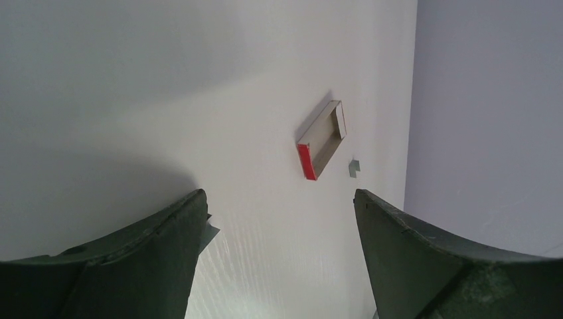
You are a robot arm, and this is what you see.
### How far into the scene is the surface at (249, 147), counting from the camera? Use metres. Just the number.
0.178

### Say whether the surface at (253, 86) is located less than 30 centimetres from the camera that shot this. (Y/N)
Y

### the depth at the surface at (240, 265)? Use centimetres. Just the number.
18.7

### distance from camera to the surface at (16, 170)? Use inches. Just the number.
3.5

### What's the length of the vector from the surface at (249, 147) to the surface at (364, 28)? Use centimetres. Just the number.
21.0

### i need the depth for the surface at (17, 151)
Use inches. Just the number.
3.5

